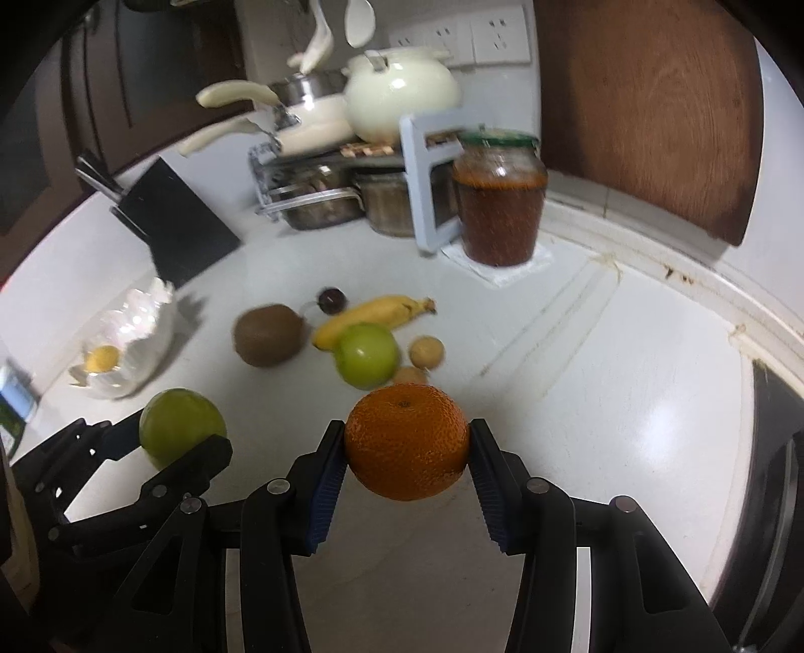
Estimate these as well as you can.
Q1. I'd like to know the width of the orange.
[A] 0.024 meters [B] 0.043 meters [C] 0.014 meters
A1. [B] 0.043 meters

Q2. Depth of the green fruit at (367, 352) from the viewer?
[A] 0.208 meters [B] 0.140 meters [C] 0.063 meters [D] 0.094 meters
A2. [A] 0.208 meters

Q3. Depth to the bowl, please.
[A] 0.080 meters [B] 0.250 meters [C] 0.141 meters
A3. [B] 0.250 meters

Q4. How far away from the viewer does the banana sit?
[A] 0.259 meters [B] 0.167 meters
A4. [A] 0.259 meters

